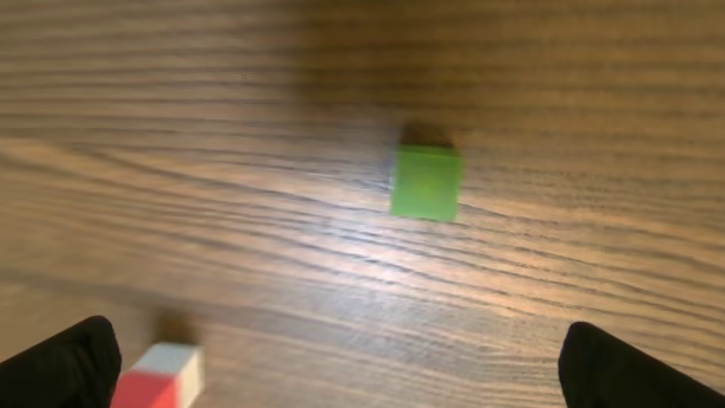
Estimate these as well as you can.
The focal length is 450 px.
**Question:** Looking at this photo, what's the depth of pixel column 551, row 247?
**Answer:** 22.5cm

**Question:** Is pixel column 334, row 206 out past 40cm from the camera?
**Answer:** no

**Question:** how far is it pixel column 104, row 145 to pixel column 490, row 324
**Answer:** 23.2cm

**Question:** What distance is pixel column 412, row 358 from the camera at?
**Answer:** 24.5cm

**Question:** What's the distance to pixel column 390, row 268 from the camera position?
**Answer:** 23.8cm

